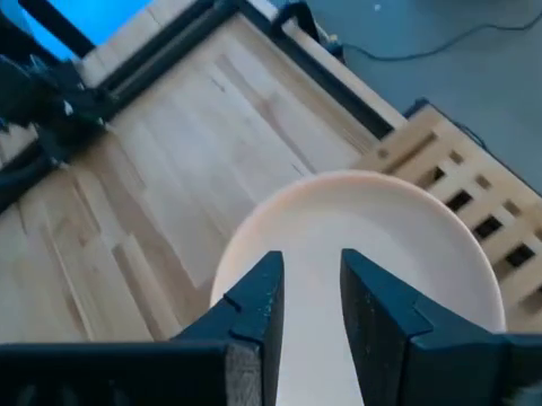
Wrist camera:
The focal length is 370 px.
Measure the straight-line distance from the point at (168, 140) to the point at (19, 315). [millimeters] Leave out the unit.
369

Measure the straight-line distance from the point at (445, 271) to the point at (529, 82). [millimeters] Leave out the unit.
1389

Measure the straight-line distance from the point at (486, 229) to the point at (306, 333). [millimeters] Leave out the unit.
154

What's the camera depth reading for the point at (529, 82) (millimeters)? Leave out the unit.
1273

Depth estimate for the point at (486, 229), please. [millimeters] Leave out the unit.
265

